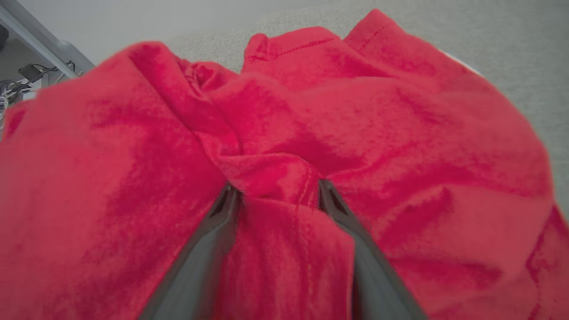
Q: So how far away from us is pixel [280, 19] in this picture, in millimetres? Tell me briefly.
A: The distance from the camera to pixel [280, 19] is 218 mm.
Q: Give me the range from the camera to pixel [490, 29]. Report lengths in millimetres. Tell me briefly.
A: Looking through the camera, pixel [490, 29] is about 159 mm away.
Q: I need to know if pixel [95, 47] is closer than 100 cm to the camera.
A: yes
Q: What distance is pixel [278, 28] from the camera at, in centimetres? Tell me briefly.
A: The range from the camera to pixel [278, 28] is 21.2 cm.
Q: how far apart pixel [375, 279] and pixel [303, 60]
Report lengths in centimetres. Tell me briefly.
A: distance from pixel [375, 279] to pixel [303, 60] is roughly 12.8 cm
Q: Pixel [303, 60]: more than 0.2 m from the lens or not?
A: no
